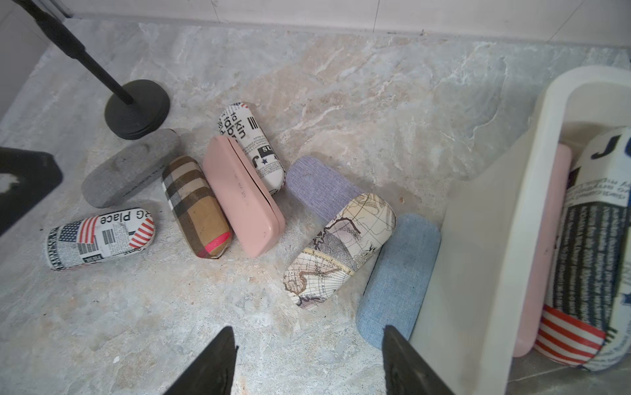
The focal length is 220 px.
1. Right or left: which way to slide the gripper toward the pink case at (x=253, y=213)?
left
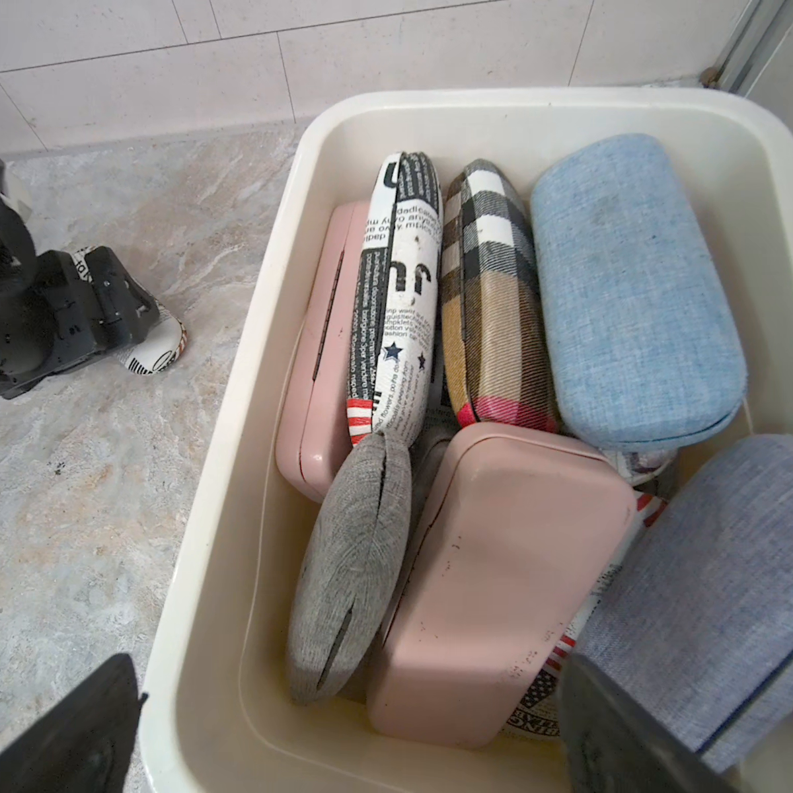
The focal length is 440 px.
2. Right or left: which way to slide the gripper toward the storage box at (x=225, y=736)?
left
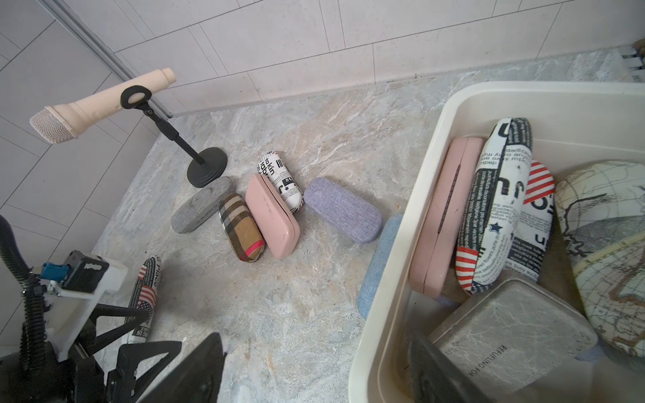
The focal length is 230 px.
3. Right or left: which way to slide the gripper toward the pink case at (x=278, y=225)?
left
